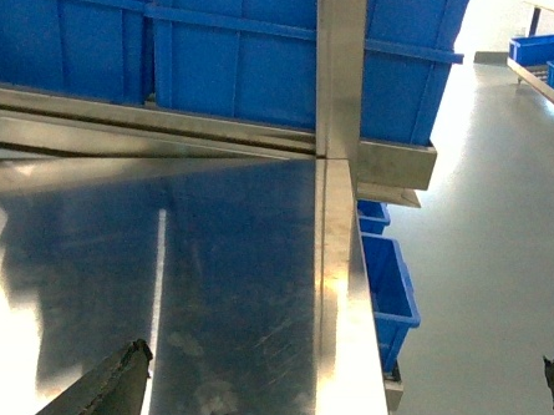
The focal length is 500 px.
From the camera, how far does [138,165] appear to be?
0.754 meters

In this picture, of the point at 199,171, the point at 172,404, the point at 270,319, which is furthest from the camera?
the point at 199,171

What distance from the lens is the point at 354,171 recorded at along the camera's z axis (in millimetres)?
758

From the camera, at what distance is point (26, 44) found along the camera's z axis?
2.808 feet

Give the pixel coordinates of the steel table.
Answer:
[228,307]

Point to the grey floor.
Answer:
(514, 256)

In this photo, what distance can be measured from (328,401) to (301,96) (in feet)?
1.815

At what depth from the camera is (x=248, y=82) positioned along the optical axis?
80.4 centimetres

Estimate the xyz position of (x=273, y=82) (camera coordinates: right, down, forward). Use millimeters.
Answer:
(-6, -194, 800)

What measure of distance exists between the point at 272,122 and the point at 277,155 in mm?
70

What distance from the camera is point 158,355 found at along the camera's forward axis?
399 millimetres

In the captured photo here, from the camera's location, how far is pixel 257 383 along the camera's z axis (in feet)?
1.209

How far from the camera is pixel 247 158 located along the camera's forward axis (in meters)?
0.772

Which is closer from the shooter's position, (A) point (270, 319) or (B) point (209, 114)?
(A) point (270, 319)

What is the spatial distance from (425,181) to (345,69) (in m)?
0.244

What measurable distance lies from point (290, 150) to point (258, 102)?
0.093m

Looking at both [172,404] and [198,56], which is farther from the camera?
[198,56]

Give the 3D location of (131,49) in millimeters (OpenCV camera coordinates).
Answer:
(-238, -259, 849)

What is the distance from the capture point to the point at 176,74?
31.83 inches
